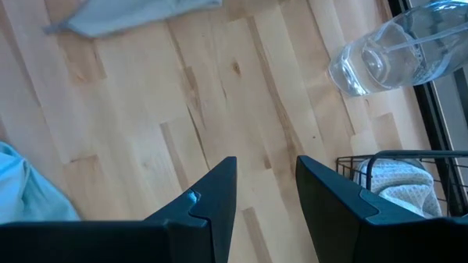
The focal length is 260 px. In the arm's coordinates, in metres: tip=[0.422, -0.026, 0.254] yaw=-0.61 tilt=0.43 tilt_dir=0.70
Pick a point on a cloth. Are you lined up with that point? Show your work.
Cloth: at (33, 202)
Going straight down, the gripper lands at: (237, 149)
Error right in the image ≈ -0.251 m
Error up in the image ≈ -0.065 m
Image right, in the arm's axes = (cos(yaw), sin(yaw)) = (cos(-0.61), sin(-0.61)) = (0.820, -0.573)
Image up, in the arm's axes = (-sin(yaw), cos(yaw)) = (0.573, 0.820)
Move = error right × image right + error up × image up = -0.251 × (0.820, -0.573) + (-0.065) × (0.573, 0.820) = (-0.243, 0.091) m
Goal = tip + move = (0.422, -0.026) + (-0.243, 0.091) = (0.179, 0.065) m
Length of the move = √((-0.243)² + 0.091²) = 0.259 m
Lined up (within 0.02 m)? 0.259 ≥ 0.02, so no
